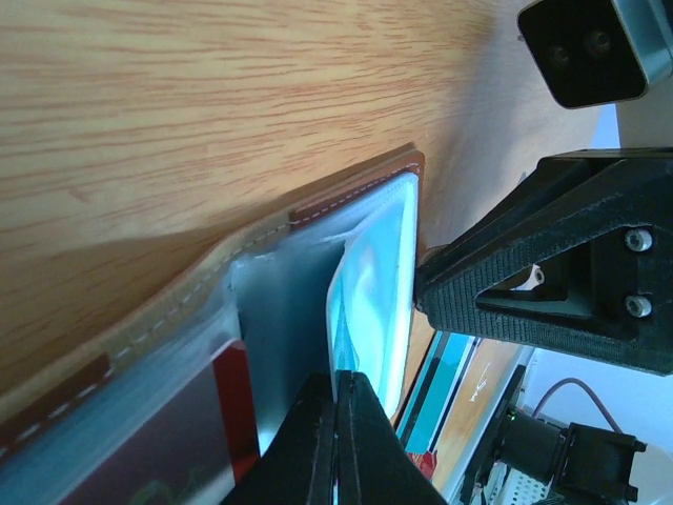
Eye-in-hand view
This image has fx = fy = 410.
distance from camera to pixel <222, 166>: 2.6 in.
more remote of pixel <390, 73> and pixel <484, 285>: Pixel <484, 285>.
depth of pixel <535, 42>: 5.8 in.
